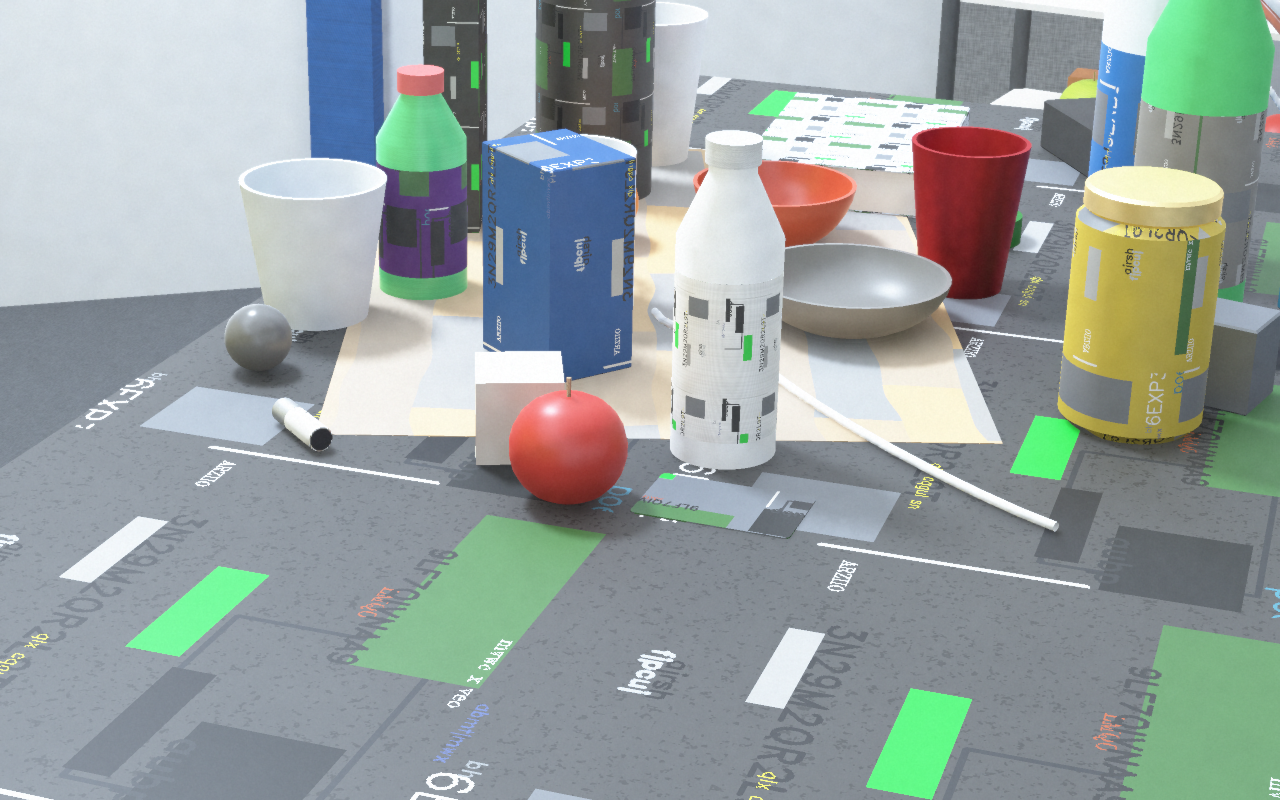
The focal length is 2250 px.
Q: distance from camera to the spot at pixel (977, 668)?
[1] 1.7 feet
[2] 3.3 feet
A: [2]
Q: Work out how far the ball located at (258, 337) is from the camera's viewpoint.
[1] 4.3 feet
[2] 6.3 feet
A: [1]
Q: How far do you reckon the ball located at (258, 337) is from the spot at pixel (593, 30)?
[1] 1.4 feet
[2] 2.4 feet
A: [1]
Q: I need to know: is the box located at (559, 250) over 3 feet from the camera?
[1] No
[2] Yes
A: [2]
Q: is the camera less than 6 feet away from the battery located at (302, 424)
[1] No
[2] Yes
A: [2]
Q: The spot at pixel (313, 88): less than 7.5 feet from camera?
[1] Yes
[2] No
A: [2]
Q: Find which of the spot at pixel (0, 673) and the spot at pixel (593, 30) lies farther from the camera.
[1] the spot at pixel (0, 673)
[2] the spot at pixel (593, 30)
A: [2]
